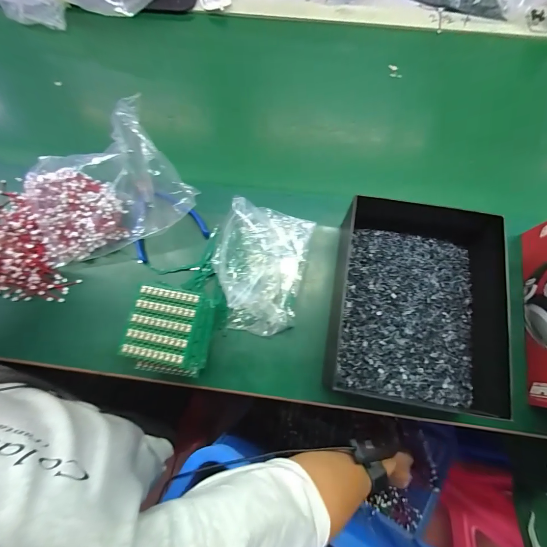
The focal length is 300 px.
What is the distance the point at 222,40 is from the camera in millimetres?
616

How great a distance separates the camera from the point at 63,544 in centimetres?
15.1

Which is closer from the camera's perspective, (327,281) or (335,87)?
(327,281)

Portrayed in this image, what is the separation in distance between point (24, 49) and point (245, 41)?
20.29 inches

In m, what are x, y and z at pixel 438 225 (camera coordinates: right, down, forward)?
(0.216, -0.063, 0.390)

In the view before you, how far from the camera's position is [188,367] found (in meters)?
0.359

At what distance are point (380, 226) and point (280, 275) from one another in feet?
0.506

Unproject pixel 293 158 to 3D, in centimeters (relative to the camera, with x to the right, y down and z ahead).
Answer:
(5.1, -28.7, 74.3)

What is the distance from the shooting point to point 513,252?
43.5 cm

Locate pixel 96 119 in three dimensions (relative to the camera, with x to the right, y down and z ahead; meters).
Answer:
(-0.468, -0.409, 0.790)

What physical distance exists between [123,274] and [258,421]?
1.569 ft

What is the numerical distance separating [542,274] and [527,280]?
0.083 feet

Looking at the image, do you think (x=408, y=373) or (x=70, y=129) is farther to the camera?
(x=70, y=129)

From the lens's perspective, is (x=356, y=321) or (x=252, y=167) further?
(x=252, y=167)

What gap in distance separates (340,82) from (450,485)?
43.29 inches

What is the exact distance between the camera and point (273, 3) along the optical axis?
605mm

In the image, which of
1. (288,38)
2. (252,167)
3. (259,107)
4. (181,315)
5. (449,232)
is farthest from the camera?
(252,167)

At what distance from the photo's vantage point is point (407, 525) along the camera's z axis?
0.675 m

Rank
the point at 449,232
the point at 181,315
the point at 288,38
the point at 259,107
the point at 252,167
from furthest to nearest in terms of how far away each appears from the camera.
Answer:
1. the point at 252,167
2. the point at 259,107
3. the point at 288,38
4. the point at 449,232
5. the point at 181,315

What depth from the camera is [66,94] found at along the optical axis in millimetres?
742

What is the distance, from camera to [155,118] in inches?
29.03

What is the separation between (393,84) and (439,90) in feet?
0.295

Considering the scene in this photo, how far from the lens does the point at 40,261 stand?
43.4 cm
